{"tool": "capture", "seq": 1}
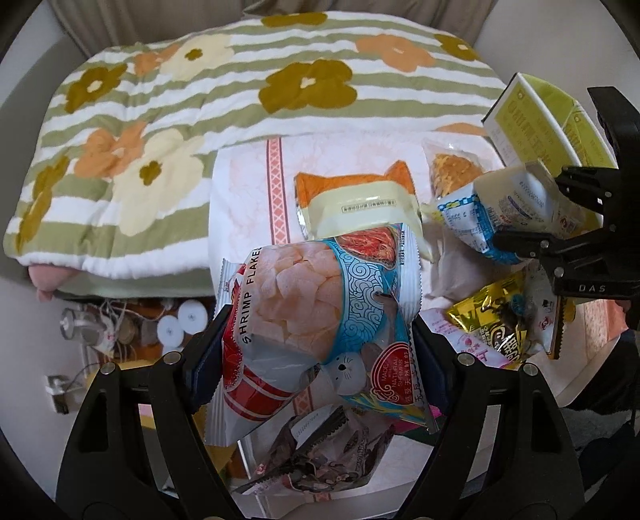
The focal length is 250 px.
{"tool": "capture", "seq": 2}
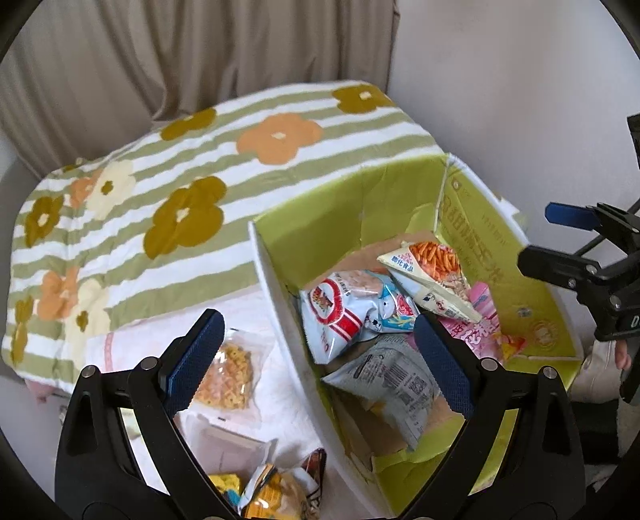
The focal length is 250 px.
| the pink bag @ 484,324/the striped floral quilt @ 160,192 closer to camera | The pink bag. |
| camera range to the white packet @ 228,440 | 211mm. |
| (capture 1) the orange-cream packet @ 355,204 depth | 192mm. |
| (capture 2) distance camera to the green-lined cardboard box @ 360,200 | 270mm. |
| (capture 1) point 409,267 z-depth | 100mm. |
